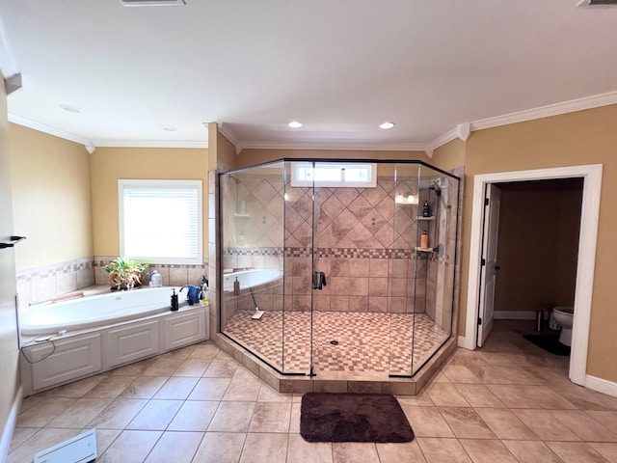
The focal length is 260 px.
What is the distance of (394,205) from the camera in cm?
365

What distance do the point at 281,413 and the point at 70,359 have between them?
1.91 metres

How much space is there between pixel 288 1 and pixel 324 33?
281 millimetres

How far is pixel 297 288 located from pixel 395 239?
5.17ft

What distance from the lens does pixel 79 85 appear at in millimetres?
2080

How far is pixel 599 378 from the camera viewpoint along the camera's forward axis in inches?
88.4

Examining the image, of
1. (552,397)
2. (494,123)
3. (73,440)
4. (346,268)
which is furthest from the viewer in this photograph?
(346,268)

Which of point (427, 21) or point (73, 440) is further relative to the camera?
point (73, 440)

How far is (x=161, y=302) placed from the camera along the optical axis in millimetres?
3445

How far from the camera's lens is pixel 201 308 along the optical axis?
9.91ft

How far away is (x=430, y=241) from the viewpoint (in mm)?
3260

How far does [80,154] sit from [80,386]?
9.48 ft

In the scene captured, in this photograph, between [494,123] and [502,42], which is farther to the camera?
[494,123]

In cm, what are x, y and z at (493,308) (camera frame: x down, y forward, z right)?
(105, 353, 252)

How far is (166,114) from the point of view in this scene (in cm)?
267

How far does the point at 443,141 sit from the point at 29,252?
16.4ft

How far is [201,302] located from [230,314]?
1.28 ft

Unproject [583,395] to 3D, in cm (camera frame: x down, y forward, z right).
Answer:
(139, 219, 233)

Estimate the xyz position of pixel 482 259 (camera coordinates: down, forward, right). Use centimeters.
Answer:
(31, 286, 192)

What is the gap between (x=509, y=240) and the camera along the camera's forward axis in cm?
379

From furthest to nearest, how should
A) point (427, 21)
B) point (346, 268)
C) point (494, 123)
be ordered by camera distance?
point (346, 268), point (494, 123), point (427, 21)

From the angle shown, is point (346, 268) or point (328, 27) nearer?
point (328, 27)

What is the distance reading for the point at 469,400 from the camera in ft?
7.01
